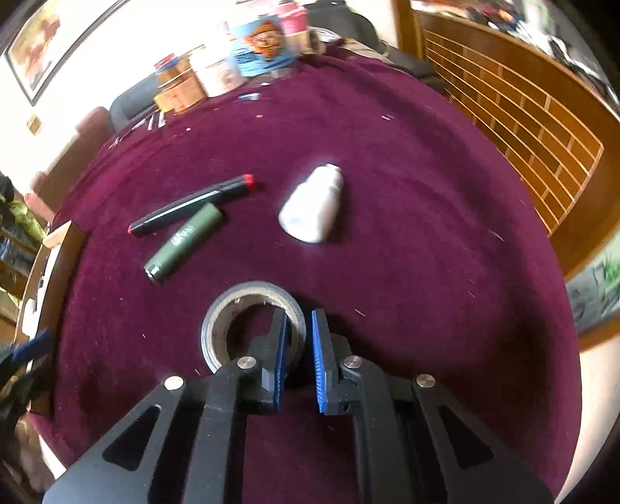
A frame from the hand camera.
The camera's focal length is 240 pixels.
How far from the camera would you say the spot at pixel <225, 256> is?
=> 16.8 centimeters.
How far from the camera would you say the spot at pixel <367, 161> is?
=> 17.9 centimeters.
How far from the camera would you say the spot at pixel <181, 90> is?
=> 34.6 centimeters.
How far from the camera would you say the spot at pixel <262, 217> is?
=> 17.7 centimeters.
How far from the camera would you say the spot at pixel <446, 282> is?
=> 11.8 centimeters.
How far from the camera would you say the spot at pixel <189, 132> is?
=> 31.5 centimeters.
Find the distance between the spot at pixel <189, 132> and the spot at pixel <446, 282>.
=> 38.6 centimeters.
